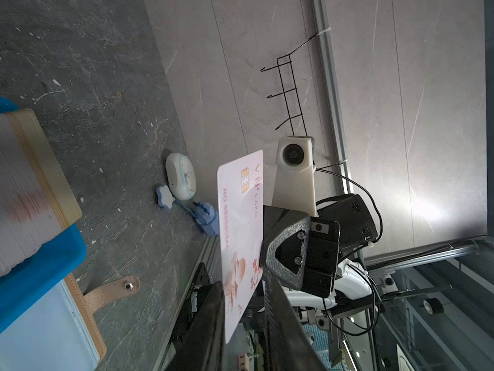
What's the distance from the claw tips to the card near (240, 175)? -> My estimate: 5.2 cm.
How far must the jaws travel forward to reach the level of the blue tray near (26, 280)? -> Estimated 4.2 cm.
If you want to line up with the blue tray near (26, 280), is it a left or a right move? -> The blue tray near (26, 280)? left.
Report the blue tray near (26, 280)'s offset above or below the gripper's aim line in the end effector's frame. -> Move the gripper 4.5 cm down.
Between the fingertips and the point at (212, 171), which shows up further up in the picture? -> In the picture, the point at (212, 171) appears further up.
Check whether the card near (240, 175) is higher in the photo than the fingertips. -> Yes.
